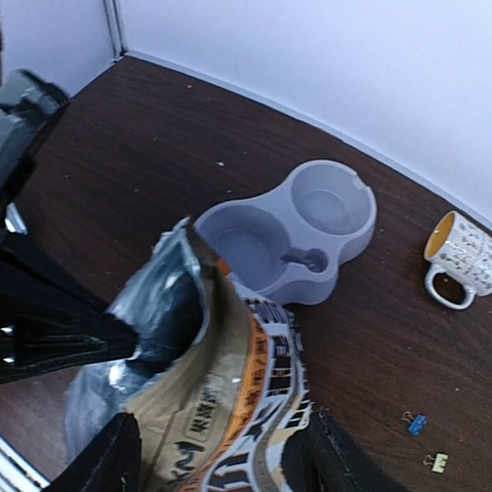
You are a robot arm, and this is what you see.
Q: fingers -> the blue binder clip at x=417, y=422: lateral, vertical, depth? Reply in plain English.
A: Estimate: 26.7 centimetres right, 28.0 centimetres down and 18.0 centimetres forward.
